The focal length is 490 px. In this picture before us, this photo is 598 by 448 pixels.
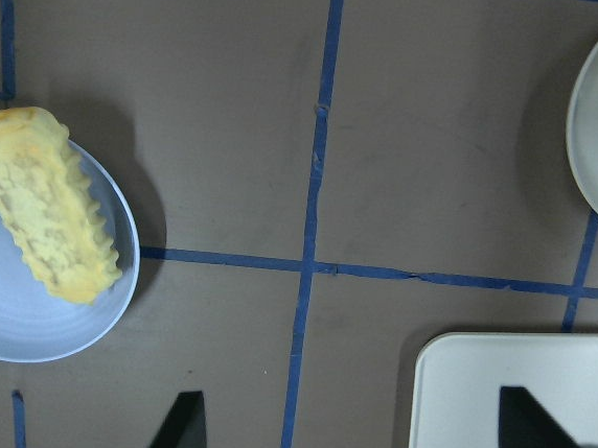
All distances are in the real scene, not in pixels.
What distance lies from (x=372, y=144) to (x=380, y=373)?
0.205 m

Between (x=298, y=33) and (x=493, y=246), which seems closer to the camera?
(x=298, y=33)

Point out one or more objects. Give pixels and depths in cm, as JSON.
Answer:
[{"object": "plate", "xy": [28, 330], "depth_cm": 42.0}]

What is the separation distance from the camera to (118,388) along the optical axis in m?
0.442

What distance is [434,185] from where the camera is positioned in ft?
1.302

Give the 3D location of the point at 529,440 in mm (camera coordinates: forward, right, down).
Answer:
(122, 59, 55)

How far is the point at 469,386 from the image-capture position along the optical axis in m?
0.439

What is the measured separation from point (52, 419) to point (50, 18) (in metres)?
0.346

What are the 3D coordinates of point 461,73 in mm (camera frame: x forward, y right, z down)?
(376, 127, -117)

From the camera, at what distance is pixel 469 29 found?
36.8cm

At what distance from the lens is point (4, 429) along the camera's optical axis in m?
0.452

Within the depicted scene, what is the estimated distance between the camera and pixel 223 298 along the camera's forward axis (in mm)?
421

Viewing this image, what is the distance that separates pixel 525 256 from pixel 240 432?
301 millimetres

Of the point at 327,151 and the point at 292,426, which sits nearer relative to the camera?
the point at 327,151

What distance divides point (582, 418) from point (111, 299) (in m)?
0.440

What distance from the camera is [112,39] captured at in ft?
1.218

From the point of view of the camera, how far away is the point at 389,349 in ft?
1.416
